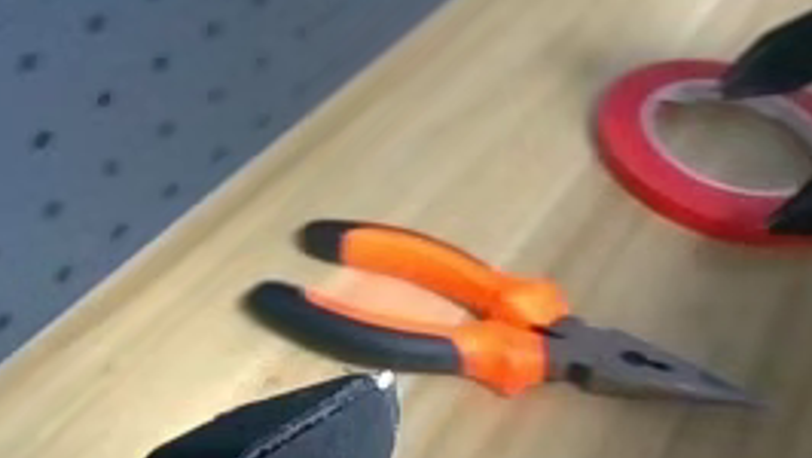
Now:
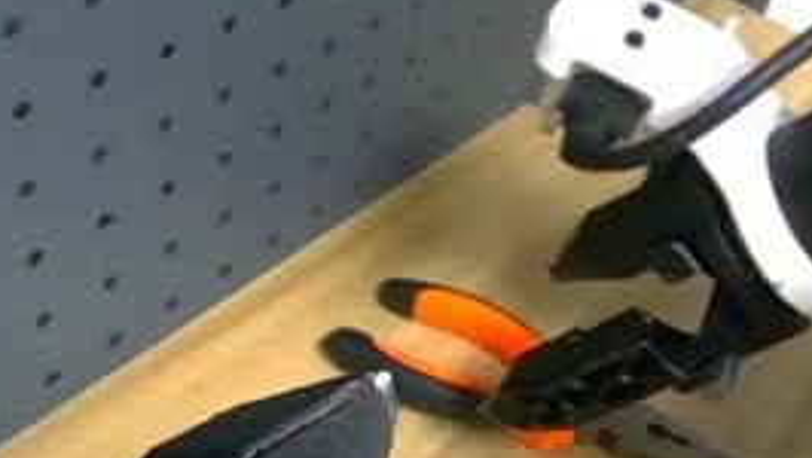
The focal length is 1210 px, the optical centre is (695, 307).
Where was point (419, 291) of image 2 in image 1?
[346, 232]
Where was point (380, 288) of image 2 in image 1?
[300, 233]
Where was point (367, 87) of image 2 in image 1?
[257, 5]
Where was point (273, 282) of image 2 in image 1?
[176, 237]
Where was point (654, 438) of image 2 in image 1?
[631, 365]
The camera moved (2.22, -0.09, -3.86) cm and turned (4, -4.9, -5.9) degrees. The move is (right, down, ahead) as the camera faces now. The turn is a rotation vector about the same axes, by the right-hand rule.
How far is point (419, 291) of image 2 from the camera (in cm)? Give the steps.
Same point in image 1: (346, 232)
Lens distortion: small
With the camera's turn undone = (346, 232) rotated by (-4, 4.9, 5.9) degrees = (461, 288)
Disparity in x = 461 − 419 = 42 px
Pixels from centre = 461 − 695 = -234 px
Depth = (focal length × move right − pixels from centre × move ahead) / disparity = (1210 × 2.22 − (-234) × (-3.86)) / 42 = (2686.2 − 903.24) / 42 = 1782.96 / 42 = 42.5 cm
